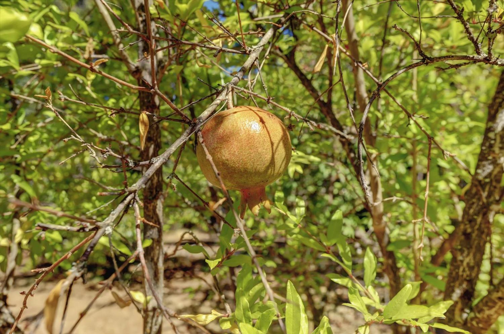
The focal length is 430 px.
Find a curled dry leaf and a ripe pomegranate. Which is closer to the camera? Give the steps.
Curled dry leaf: pixel (203, 317), depth ≈ 42.9 cm
Ripe pomegranate: pixel (245, 153), depth ≈ 36.5 cm
Compare the depths: 36.5 < 42.9
Answer: ripe pomegranate
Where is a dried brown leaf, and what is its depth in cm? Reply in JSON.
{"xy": [143, 128], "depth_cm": 36.3}
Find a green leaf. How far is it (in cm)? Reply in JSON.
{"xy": [412, 312], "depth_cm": 43.0}
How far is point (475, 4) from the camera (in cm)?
52.8
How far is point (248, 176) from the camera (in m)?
0.373
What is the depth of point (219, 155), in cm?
36.6
